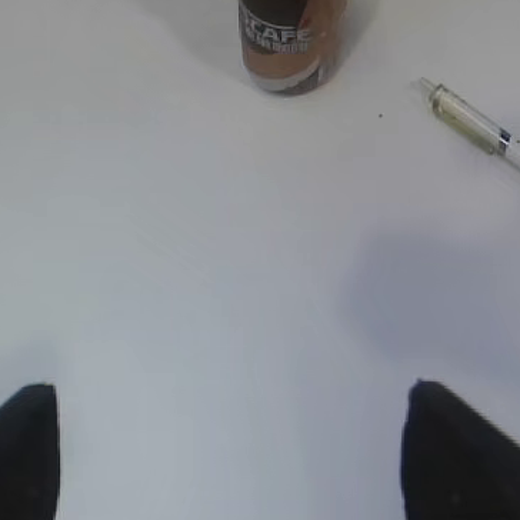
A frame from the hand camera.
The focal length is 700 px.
gripper advance to level with the green-white pen located at [449, 106]	31 cm
the green-white pen located at [449, 106] offset left or right	right by 13 cm
